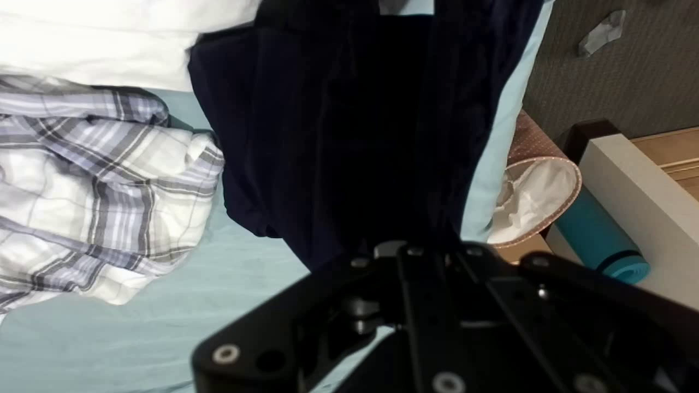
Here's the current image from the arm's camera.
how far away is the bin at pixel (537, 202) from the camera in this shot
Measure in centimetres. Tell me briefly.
In this image, the depth of the bin at pixel (537, 202) is roughly 132.7 centimeters.
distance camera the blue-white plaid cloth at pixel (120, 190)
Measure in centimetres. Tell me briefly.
The blue-white plaid cloth at pixel (120, 190) sits 39.8 centimeters from the camera.
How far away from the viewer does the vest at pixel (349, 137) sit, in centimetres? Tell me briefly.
The vest at pixel (349, 137) sits 17.4 centimeters from the camera.
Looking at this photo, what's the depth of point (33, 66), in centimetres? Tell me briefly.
From where the picture was taken, point (33, 66) is about 29.6 centimeters away.
